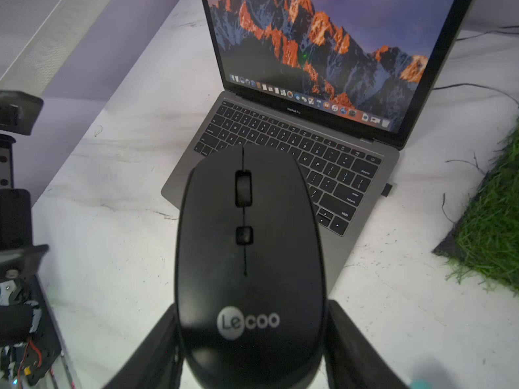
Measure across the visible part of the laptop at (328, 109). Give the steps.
Real span ~ 30.2 cm
Opposite edges: (217, 58), (404, 145)
Apparent span = sqrt((404 - 217)**2 + (145 - 58)**2) = 206 px
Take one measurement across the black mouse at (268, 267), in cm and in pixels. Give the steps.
Real span ~ 5.3 cm
Opposite edges: (175, 267), (324, 267)
Apparent span = 324 - 175 = 149 px
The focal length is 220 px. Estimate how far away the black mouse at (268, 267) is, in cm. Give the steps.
Depth = focal length * real span / apparent span = 220 * 5.3 / 149 = 7.8 cm
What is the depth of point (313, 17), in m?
0.234
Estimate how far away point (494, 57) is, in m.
0.264
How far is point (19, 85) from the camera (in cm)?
38.0
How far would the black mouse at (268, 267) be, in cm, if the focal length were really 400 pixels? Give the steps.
Depth = focal length * real span / apparent span = 400 * 5.3 / 149 = 14.2 cm
